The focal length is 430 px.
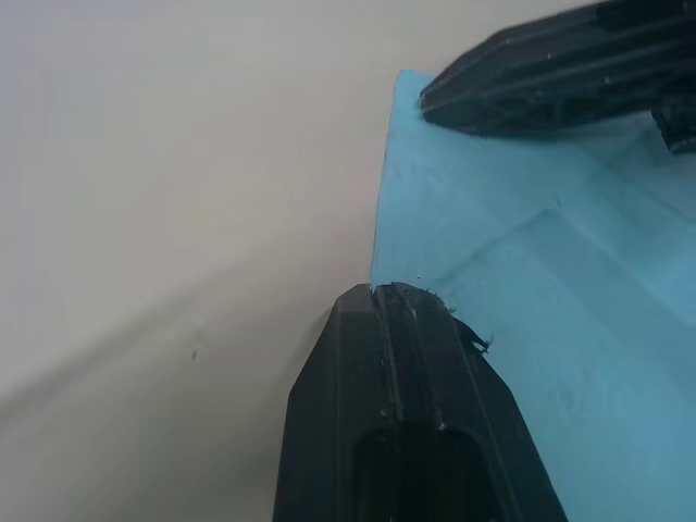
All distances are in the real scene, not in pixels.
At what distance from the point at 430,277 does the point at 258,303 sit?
0.04 meters

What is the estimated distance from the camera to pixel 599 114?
0.383ft

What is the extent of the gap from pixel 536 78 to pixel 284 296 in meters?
0.09

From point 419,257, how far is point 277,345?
0.130 ft

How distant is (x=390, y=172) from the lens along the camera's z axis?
0.378 feet

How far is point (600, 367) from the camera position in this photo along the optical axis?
96mm

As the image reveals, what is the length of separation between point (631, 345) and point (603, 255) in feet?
0.08

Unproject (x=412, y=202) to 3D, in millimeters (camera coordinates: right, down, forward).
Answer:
(17, -15, 111)

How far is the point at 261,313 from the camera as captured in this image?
94 millimetres

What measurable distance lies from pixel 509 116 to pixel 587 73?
0.068 ft

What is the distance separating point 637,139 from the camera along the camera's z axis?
136 millimetres

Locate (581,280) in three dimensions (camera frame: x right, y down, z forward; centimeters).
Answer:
(5.9, 0.5, 10.8)

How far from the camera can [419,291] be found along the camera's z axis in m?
0.08

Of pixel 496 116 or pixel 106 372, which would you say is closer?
pixel 106 372

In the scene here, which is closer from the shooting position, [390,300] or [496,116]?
[390,300]

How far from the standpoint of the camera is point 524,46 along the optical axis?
110 millimetres

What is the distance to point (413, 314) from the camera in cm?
7.3

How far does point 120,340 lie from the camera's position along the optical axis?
0.09 metres

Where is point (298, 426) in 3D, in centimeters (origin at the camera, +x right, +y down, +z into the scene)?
(-0.7, 2.4, 6.0)

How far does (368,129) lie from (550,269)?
6.4 cm

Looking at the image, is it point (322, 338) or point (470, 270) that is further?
point (470, 270)
